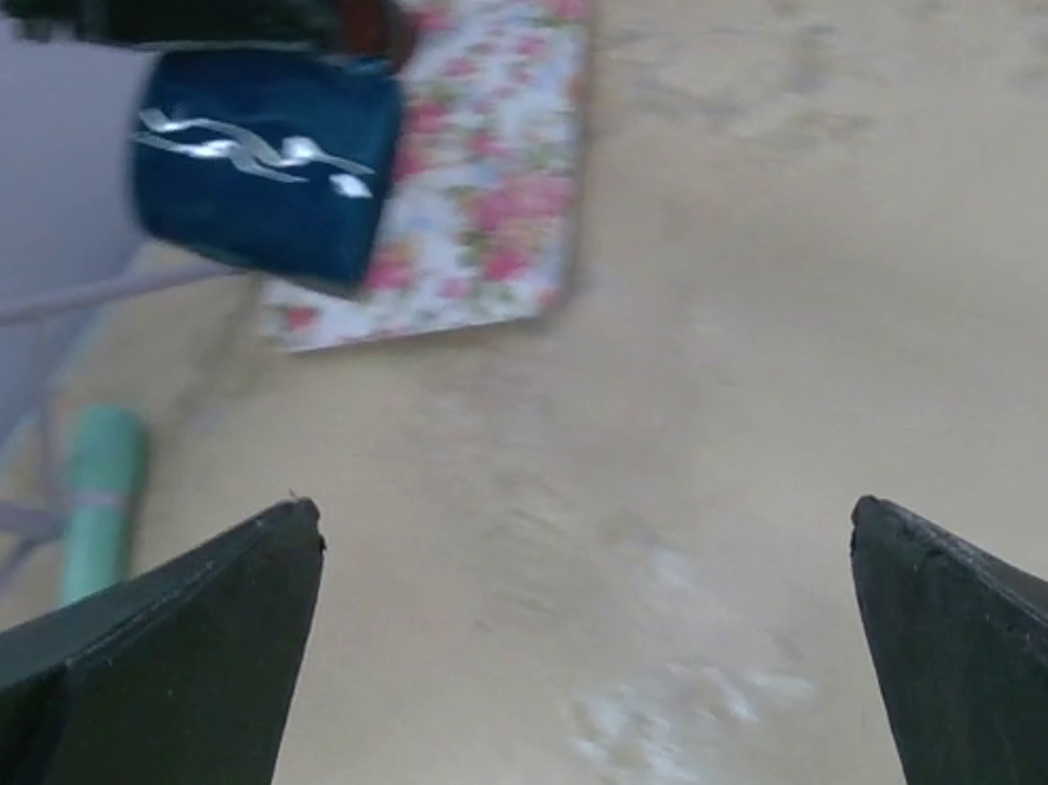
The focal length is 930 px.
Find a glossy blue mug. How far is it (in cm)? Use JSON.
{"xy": [264, 130], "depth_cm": 31.5}
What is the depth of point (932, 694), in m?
0.115
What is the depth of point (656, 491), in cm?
46.5
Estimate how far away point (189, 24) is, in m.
0.303
